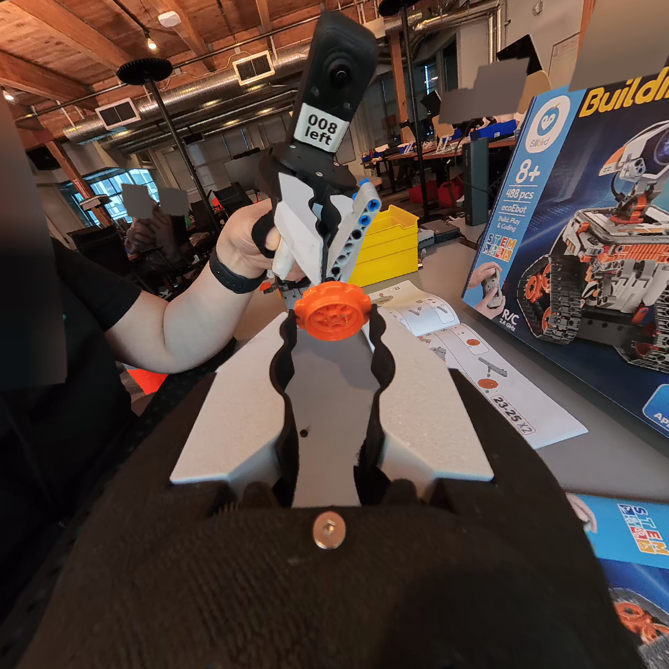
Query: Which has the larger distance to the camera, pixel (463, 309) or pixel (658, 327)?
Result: pixel (463, 309)
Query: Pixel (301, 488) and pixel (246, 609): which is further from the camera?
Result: pixel (301, 488)
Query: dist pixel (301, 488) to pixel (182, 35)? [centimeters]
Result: 638.5 cm
